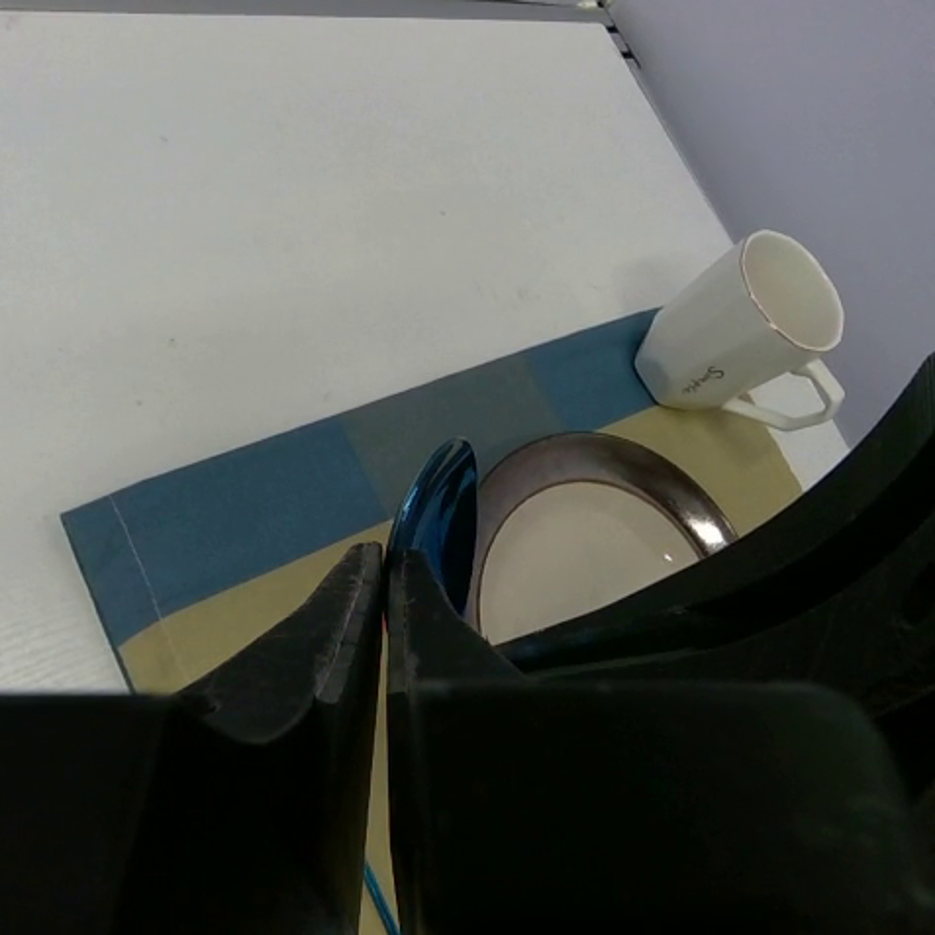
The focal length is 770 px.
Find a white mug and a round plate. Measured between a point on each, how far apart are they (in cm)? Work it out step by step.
White mug: pixel (759, 318), depth: about 43.1 cm
Round plate: pixel (589, 514), depth: about 45.1 cm
Difference in the image plane: about 14.5 cm
Depth difference = 45.1 - 43.1 = 2.0 cm
Straight-line distance = sqrt(difference in the image plane^2 + depth difference^2) = sqrt(14.5^2 + 2.0^2) = 14.6 cm
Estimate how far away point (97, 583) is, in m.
0.332
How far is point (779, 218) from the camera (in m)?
0.663
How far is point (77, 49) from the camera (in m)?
0.432
